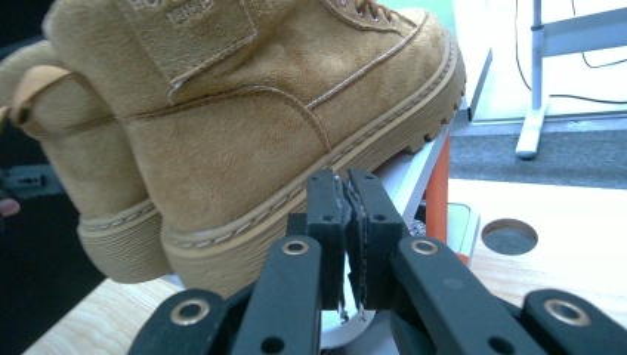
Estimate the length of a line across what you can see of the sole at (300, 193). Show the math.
Physical span ≈ 19.5 cm
Opposite edges: (178, 273), (463, 88)
Span in pixels = √((463 - 178)² + (273 - 88)²) = 340 px
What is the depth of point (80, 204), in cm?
17.7
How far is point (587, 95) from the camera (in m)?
1.429
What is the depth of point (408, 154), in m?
0.202
